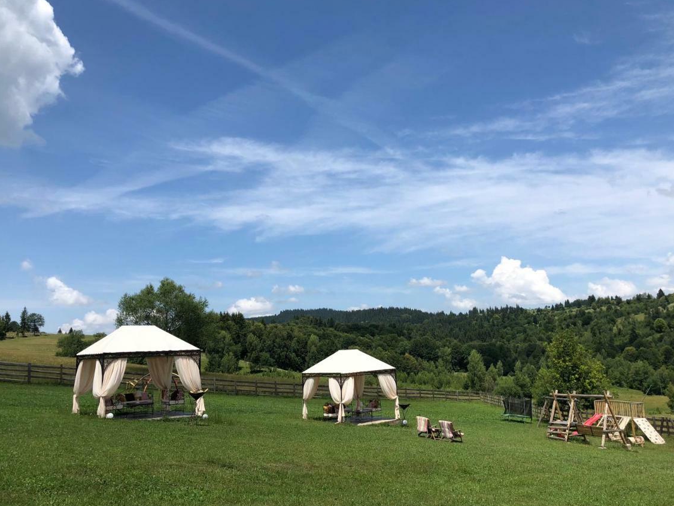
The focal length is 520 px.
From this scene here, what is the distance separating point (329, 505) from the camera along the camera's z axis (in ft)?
25.7

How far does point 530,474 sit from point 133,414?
1381 cm

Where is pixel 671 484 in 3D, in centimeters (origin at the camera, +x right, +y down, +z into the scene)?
(681, 471, 1043)

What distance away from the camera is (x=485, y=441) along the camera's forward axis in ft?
54.4

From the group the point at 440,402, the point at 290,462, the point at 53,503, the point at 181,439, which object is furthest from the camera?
the point at 440,402

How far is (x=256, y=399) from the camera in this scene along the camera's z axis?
29633 mm

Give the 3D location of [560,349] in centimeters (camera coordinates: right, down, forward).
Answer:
(1387, 600, 3189)

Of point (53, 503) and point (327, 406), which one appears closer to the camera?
point (53, 503)

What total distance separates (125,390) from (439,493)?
24.3m

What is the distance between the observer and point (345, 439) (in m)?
15.1

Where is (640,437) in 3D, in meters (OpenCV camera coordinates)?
(11.19, 6.82, 18.95)

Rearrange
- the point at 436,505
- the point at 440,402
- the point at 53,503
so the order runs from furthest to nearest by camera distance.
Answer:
the point at 440,402, the point at 436,505, the point at 53,503

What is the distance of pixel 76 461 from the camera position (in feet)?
29.3

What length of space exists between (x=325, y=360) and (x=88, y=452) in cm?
1378

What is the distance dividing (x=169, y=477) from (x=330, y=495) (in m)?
2.68

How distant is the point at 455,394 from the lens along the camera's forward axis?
38.9 meters

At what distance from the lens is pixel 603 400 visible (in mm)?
19915

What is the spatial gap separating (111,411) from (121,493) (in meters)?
11.1

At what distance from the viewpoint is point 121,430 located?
532 inches

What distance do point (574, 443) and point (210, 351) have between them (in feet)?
220

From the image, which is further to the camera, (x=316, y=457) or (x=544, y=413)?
(x=544, y=413)

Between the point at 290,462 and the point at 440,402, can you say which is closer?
the point at 290,462

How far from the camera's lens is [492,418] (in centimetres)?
2712
